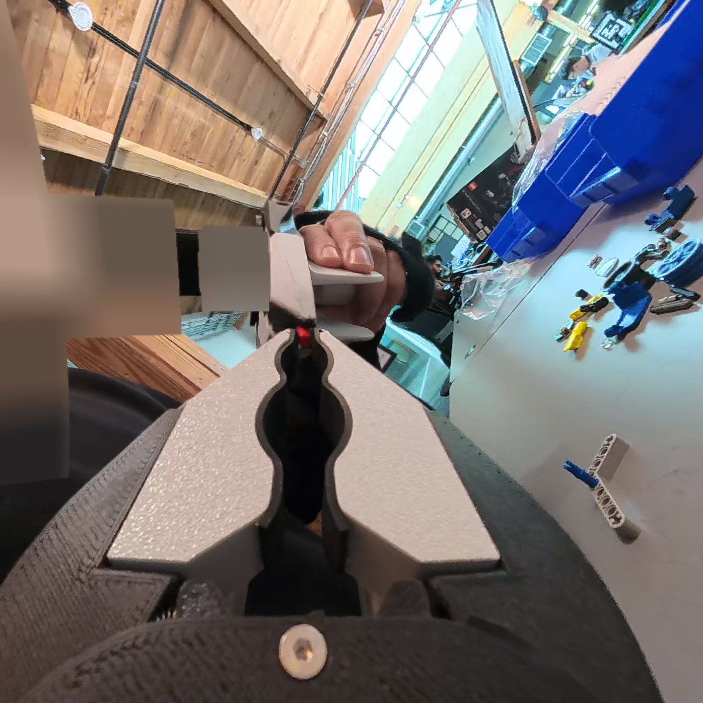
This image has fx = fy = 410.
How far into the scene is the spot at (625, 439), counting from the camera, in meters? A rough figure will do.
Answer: Maybe 0.24m.
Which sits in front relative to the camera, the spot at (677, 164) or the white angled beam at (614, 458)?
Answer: the white angled beam at (614, 458)
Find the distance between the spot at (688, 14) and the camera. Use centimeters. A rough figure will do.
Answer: I'd say 42cm.
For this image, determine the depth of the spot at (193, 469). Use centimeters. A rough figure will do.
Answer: 7cm.
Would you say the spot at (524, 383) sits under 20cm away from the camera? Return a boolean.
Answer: false
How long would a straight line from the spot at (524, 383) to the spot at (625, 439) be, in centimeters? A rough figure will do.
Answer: They're about 20cm apart.
